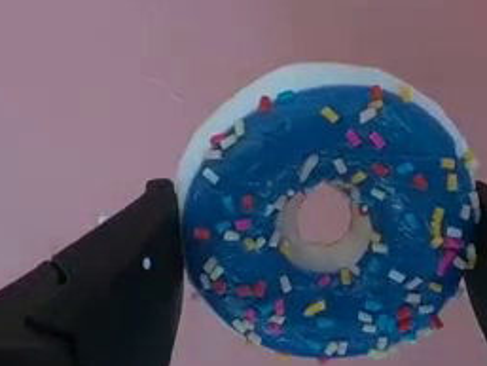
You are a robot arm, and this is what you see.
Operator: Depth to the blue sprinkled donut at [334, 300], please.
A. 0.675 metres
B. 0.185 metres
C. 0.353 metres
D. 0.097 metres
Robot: D
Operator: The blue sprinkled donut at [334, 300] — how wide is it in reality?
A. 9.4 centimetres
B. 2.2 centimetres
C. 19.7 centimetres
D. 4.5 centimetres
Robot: D
